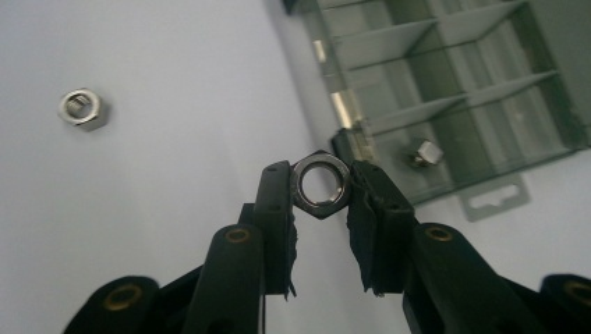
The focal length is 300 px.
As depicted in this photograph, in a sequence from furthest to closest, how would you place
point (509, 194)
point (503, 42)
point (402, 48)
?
point (503, 42) → point (402, 48) → point (509, 194)

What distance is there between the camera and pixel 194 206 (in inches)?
7.20

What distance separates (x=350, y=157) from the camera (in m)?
0.174

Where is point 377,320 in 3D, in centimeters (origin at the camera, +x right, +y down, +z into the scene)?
(5.1, 9.5, 18.6)

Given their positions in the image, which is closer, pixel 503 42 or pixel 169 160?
pixel 169 160

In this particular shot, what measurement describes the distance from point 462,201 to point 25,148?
253mm

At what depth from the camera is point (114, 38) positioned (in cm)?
19.3

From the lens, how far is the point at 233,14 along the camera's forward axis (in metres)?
0.207

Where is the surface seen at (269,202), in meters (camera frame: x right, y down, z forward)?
(-0.006, 0.009, 0.078)

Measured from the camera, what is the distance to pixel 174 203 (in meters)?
0.182

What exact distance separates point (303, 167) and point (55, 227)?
0.523 feet

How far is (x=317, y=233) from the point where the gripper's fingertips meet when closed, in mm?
85

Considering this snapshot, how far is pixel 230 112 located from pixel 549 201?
0.764 feet

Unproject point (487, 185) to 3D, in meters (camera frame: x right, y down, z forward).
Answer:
(0.107, 0.011, 0.168)

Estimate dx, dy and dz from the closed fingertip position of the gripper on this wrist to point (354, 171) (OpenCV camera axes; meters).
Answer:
(0.010, -0.005, -0.015)

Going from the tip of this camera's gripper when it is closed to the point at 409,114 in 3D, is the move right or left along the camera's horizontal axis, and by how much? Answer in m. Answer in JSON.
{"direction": "right", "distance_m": 0.057}

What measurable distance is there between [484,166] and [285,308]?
0.467 feet

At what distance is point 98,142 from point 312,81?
0.140 meters

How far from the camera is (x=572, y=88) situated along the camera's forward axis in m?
0.227

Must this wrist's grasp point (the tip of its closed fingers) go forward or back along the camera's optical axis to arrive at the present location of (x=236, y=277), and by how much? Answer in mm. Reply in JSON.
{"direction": "back", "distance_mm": 57}

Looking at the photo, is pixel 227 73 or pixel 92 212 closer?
pixel 92 212

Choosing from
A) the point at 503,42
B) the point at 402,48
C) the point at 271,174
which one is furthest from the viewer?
the point at 503,42

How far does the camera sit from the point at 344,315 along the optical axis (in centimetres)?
18.4

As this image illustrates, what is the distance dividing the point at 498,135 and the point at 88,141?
273mm

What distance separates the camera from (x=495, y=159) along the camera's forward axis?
0.699ft

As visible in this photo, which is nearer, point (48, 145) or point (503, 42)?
point (48, 145)

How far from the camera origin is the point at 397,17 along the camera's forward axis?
21.5cm
